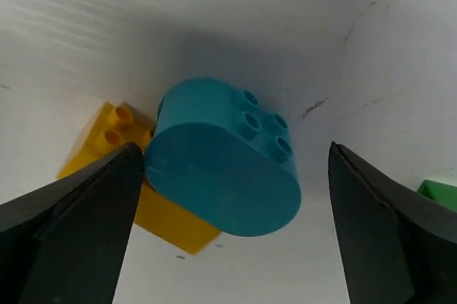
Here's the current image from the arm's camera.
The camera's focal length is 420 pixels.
Query: From the fingertips, how far forward (along the gripper axis) is the green brick near (447, 195)?
Result: about 0.3 inches
Query: What's the horizontal offset of the green brick near (447, 195) from the tool tip in this view?
Result: right 3.8 inches
